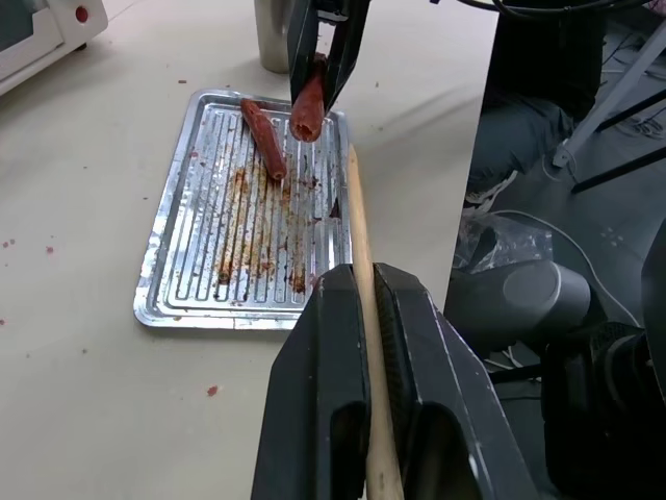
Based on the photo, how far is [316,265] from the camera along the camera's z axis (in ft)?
0.92

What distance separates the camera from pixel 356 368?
2.47 inches

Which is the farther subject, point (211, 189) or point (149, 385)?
point (211, 189)

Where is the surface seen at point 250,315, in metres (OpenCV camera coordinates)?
(-0.050, 0.038, 0.251)

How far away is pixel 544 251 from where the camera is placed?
1.22m

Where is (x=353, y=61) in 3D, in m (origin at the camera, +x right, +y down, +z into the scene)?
(0.011, -0.105, 0.222)

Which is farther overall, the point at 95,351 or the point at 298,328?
the point at 95,351

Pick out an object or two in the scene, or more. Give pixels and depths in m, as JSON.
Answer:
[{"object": "held sausage", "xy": [309, 103], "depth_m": 0.196}, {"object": "darker sausage", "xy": [263, 136], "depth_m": 0.330}, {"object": "grey cup", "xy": [273, 35], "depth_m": 0.377}]

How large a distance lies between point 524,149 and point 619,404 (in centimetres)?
74.4

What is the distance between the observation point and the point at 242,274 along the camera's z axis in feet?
0.88

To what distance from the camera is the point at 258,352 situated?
0.796 ft

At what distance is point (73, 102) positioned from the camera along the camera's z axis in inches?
13.90

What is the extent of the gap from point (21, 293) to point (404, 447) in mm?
276

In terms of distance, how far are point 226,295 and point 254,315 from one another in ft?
0.08

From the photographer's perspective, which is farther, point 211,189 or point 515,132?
point 515,132

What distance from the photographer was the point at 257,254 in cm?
28.1

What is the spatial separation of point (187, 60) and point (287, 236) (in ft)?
0.80

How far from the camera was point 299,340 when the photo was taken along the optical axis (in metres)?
0.07
